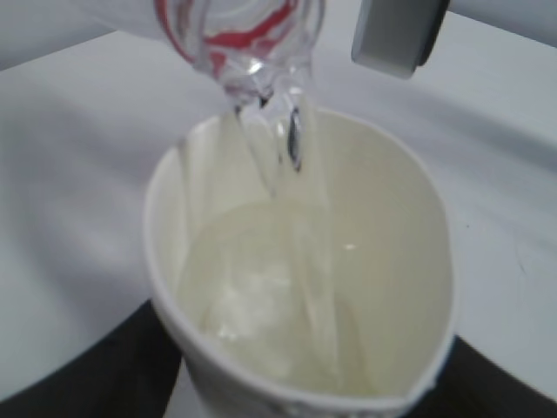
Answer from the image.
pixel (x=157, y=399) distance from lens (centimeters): 9.8
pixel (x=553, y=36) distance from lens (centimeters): 60.4
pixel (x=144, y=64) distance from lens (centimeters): 45.6
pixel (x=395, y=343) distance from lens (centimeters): 10.7
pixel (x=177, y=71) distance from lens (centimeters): 45.1
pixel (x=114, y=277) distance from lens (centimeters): 26.1
